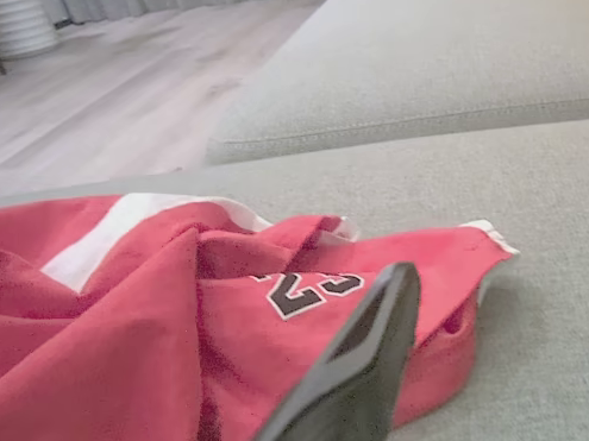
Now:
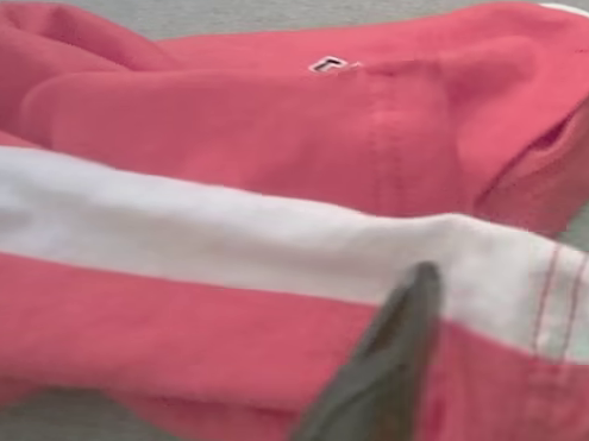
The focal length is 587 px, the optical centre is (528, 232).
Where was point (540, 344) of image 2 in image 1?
out of view
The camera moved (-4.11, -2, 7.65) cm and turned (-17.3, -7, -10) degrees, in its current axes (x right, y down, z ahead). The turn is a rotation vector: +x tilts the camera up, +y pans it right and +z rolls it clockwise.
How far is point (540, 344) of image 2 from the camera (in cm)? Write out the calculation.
Match in image 1: out of view, so can't triangulate
Depth ≈ 10.2 cm
